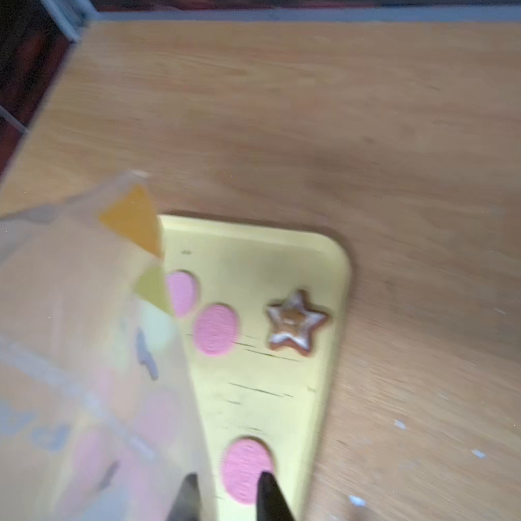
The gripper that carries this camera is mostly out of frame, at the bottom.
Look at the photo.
The Euclidean distance from the gripper fingertips to the yellow tray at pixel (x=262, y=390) is 18.8 cm.
The distance from the fingertips to the star-shaped iced biscuit is 19.9 cm.
